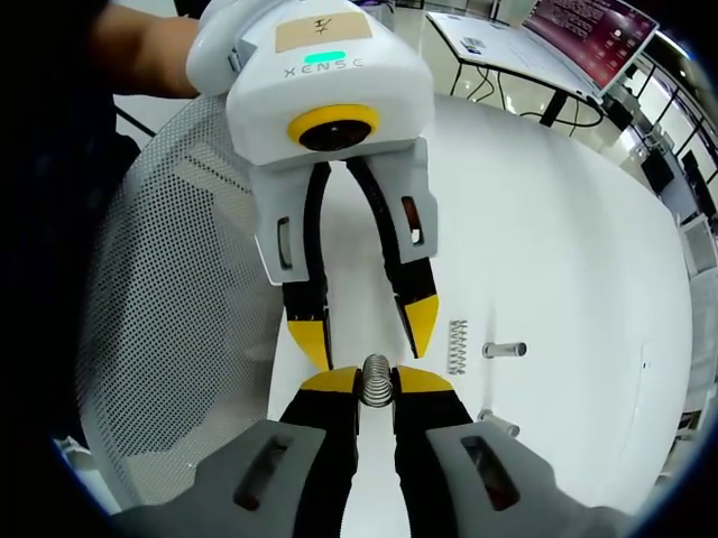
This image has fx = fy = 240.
pixel of the spring ... (x=378, y=389)
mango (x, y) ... Not visible
